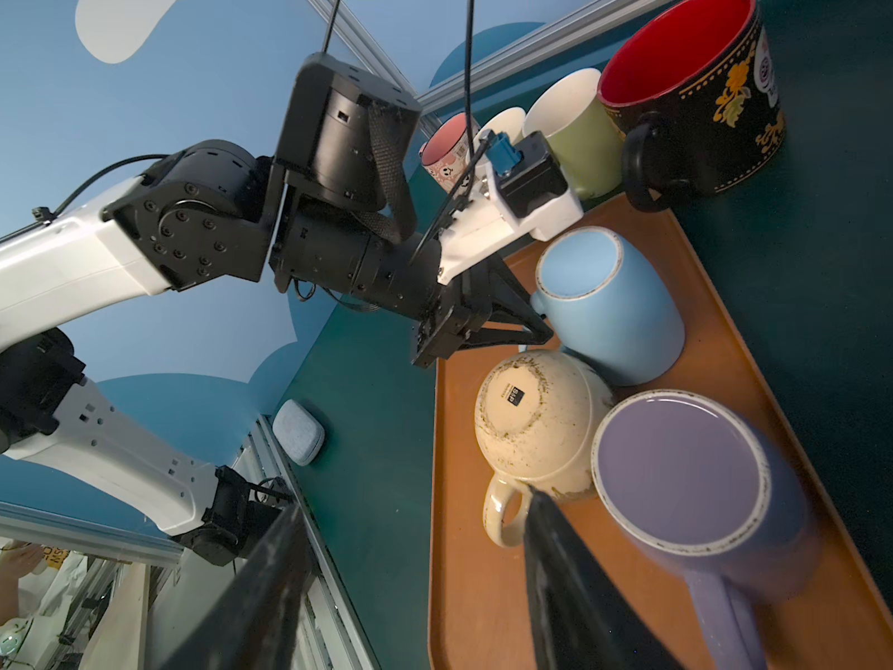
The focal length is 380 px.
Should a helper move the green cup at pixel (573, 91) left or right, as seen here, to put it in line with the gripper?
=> left
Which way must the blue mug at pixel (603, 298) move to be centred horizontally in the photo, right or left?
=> left
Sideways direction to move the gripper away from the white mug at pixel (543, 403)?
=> left
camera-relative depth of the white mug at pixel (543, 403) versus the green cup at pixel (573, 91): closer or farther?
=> closer
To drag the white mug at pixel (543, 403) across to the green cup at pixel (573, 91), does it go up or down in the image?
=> up
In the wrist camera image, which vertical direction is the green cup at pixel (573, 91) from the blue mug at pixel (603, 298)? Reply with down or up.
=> up
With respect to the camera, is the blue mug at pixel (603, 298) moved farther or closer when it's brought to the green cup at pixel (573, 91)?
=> farther
